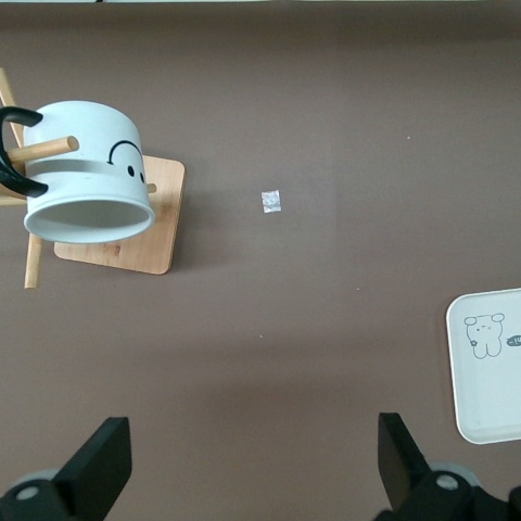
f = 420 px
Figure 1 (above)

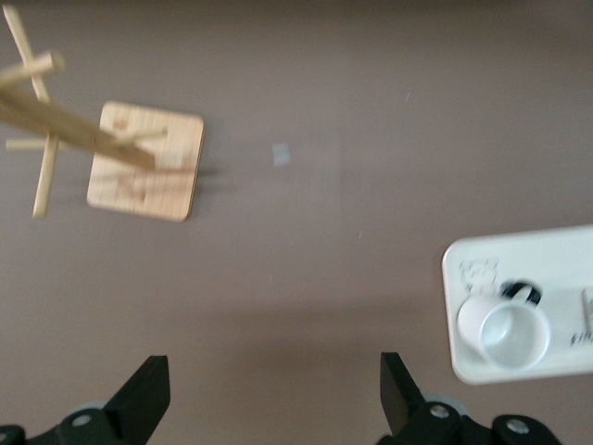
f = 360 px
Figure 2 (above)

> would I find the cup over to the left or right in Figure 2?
Right
